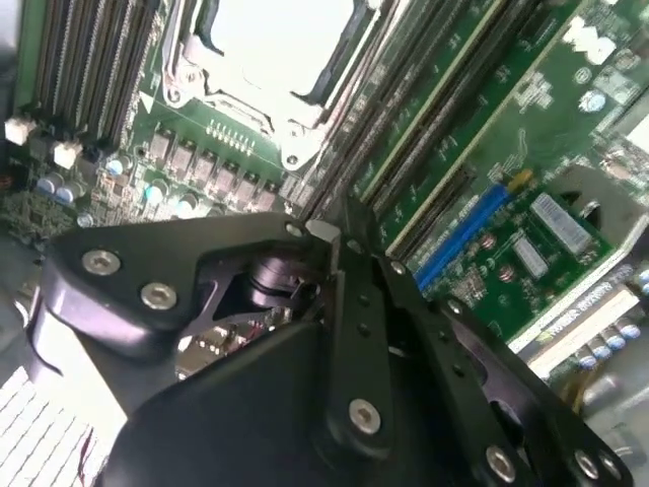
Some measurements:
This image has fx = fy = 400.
Question: Quick one: pixel (x=115, y=222) or pixel (x=327, y=106), which is farther out from the camera?
A) pixel (x=327, y=106)
B) pixel (x=115, y=222)
Answer: B

Question: So how far away from us is pixel (x=441, y=143) in this picture?
A) 166 mm
B) 81 mm
C) 40 mm
Answer: A

Question: Estimate the distance between the camera and pixel (x=597, y=339).
A) 422 mm
B) 219 mm
C) 114 mm
D) 59 mm
Answer: B

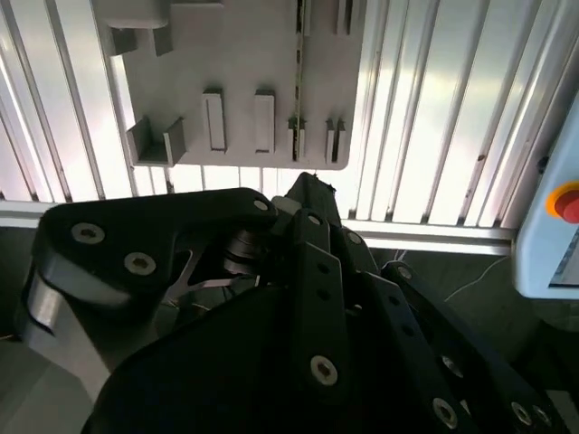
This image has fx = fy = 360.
Question: Quick one: pixel (x=47, y=314) or pixel (x=362, y=243), which is farther out from the camera?
A) pixel (x=362, y=243)
B) pixel (x=47, y=314)
Answer: A

Question: So how far away from us is pixel (x=519, y=173) in this picture?
A) 362 mm
B) 563 mm
Answer: A

Question: Estimate the distance between the camera and pixel (x=283, y=135).
A) 539 mm
B) 135 mm
C) 339 mm
D) 214 mm
Answer: C

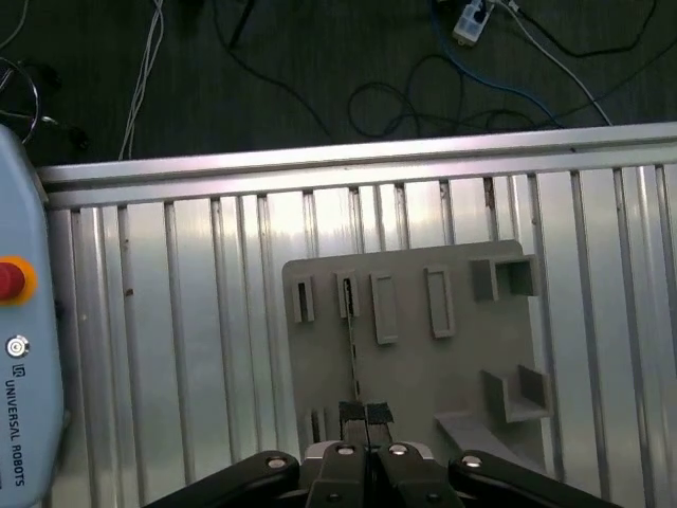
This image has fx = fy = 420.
Question: Quick one: pixel (x=485, y=59) or pixel (x=373, y=170), which is farther out from the camera?
A) pixel (x=373, y=170)
B) pixel (x=485, y=59)
Answer: B

Question: So how far away from us is pixel (x=566, y=93) in this picture?
A) 2539 mm
B) 1241 mm
Answer: B

Question: Estimate the distance between the camera and pixel (x=29, y=296).
A) 667 mm
B) 309 mm
Answer: B

